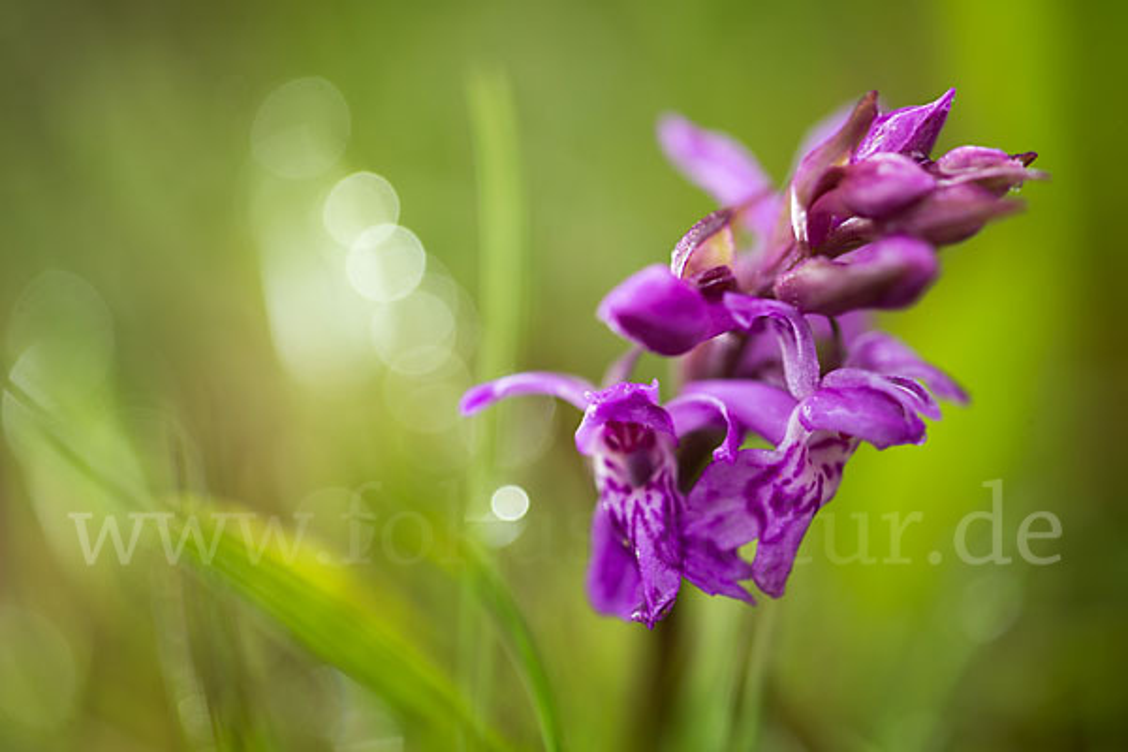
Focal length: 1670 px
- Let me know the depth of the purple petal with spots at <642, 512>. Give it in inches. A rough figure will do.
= 5
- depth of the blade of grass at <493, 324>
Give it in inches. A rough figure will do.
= 6
